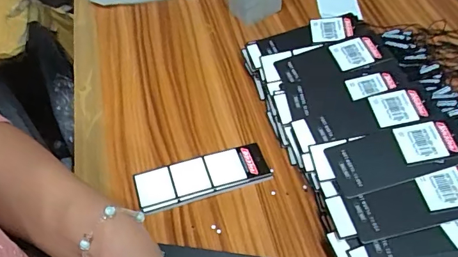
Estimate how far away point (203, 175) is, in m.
0.370
